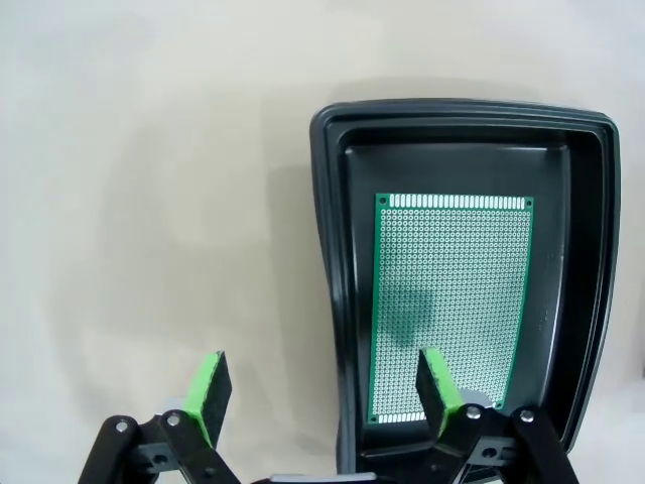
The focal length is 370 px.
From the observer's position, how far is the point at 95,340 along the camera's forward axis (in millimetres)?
171

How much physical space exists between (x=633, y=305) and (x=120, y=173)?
0.310 metres

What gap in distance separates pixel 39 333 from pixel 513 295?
272 millimetres

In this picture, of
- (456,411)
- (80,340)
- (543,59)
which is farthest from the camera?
(80,340)

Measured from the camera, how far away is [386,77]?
0.149m

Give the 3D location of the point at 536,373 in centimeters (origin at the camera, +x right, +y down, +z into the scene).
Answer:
(12.4, 7.3, 17.6)

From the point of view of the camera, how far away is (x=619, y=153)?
122 millimetres

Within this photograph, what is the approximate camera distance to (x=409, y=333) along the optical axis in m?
0.170

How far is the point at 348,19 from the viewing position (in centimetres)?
14.3

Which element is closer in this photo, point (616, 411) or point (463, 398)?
point (463, 398)

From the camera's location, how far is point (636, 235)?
0.537 ft

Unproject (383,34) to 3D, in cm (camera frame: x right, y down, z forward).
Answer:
(2.8, -9.7, 14.5)

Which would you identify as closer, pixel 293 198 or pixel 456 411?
pixel 456 411

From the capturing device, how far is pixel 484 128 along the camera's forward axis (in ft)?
0.436

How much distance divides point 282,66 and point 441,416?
15.2cm

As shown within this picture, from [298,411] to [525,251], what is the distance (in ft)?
0.469

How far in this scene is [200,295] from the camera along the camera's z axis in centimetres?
16.6

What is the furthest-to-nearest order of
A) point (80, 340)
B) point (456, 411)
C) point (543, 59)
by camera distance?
point (80, 340), point (543, 59), point (456, 411)

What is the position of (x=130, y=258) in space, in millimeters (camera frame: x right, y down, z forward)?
(-95, 6, 162)

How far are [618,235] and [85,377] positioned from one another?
29.6 centimetres

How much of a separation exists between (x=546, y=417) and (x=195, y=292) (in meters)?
0.154

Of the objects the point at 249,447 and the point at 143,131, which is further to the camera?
the point at 249,447

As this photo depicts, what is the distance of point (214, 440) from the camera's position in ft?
0.360
